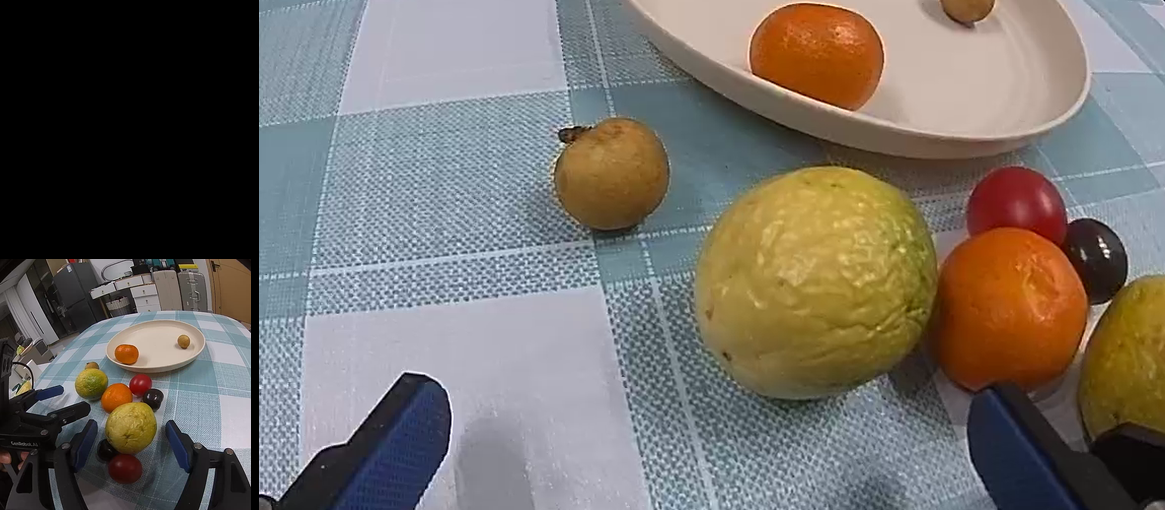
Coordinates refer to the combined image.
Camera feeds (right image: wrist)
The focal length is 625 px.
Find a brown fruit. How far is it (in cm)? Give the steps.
Pixel: (612, 174)
Endpoints: (553, 175), (670, 175)
Size in the image = 670 - 553 = 117 px
Actual size ≈ 3.5 cm
Distance = focal length × actual size / size in the image = 625 × 3.5 / 117 = 18.7 cm
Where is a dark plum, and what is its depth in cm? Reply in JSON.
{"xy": [1096, 258], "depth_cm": 19.1}
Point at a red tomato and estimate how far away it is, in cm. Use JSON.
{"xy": [1017, 201], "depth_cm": 19.5}
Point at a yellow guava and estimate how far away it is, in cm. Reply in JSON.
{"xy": [1164, 359], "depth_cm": 12.3}
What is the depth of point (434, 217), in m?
0.194
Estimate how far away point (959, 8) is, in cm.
30.5
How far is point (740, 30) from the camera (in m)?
0.273
